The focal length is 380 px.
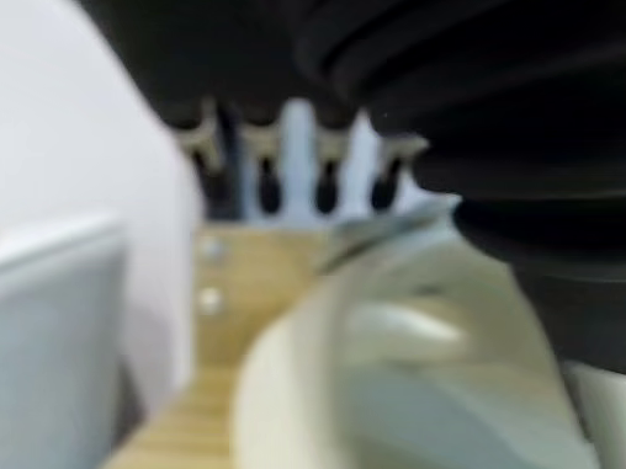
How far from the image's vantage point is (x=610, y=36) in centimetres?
4.7

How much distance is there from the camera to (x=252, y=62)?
8.5 centimetres

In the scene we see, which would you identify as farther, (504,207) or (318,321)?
(318,321)

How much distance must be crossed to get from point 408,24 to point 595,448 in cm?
10.3

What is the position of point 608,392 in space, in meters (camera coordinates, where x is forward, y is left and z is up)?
(0.079, -0.064, -0.034)

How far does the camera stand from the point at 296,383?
138 mm

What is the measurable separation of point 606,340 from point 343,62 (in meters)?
0.07

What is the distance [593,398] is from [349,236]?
5.18 inches

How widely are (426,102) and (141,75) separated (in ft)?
0.22

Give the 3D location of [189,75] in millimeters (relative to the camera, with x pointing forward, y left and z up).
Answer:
(91, 27, 35)

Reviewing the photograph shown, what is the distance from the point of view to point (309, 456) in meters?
0.12

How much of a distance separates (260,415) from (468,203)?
4.07 inches

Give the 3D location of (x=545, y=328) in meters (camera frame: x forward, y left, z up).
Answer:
(0.086, -0.053, -0.021)

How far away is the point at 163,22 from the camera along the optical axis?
0.252 ft

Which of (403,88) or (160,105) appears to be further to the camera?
(160,105)

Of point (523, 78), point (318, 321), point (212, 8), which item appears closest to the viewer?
point (523, 78)

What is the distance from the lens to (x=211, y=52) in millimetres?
84

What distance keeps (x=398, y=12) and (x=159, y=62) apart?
53 mm

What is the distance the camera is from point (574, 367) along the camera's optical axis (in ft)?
0.28

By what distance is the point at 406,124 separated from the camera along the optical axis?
7.1cm

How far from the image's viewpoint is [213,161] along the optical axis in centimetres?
14.3

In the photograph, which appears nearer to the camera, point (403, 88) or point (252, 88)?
point (403, 88)

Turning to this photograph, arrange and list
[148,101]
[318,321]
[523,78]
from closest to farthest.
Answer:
1. [523,78]
2. [148,101]
3. [318,321]
